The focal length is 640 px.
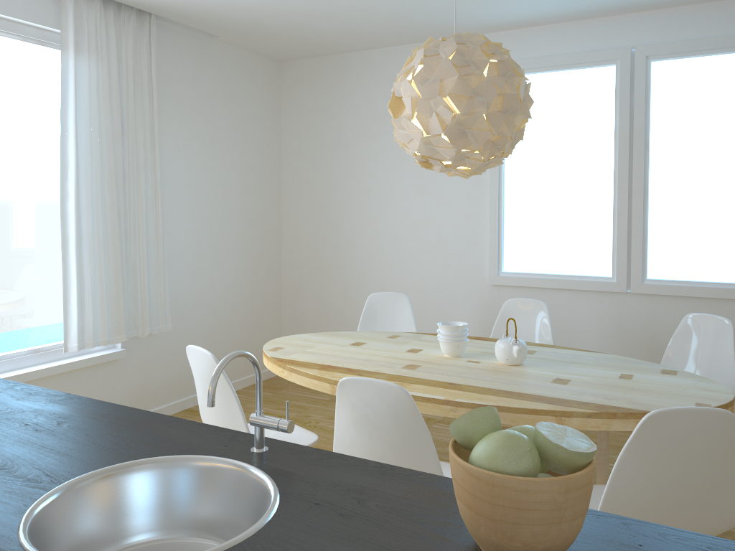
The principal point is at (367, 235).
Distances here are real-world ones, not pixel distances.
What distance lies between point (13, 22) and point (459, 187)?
3004 millimetres

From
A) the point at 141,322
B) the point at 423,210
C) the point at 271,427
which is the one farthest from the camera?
the point at 423,210

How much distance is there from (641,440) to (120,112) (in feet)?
11.4

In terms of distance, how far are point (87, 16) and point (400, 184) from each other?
2.42 m

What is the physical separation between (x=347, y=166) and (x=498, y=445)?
4416 millimetres

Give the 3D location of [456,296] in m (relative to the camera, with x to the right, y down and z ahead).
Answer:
(0.66, 0.46, 4.75)

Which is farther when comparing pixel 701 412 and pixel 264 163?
pixel 264 163

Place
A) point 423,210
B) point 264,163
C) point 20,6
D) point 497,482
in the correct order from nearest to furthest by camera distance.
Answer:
point 497,482, point 20,6, point 423,210, point 264,163

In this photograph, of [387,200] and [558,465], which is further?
[387,200]

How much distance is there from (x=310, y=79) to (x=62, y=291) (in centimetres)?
261

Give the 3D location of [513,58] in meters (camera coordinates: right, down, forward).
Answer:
(1.03, -1.25, 4.48)

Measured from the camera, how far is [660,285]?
4022 millimetres

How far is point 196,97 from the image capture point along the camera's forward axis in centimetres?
460

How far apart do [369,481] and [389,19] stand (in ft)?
11.9

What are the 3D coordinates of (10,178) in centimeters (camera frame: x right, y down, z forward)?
(-197, -32, 351)

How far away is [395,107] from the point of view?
109 inches

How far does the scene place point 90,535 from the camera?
1.13 metres

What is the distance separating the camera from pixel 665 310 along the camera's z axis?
4.06 meters

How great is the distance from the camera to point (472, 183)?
4.66 m

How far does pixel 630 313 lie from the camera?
416cm

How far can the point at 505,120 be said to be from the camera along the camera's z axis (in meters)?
2.65

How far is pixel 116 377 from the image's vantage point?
13.3 ft

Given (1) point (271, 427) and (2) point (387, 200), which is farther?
(2) point (387, 200)
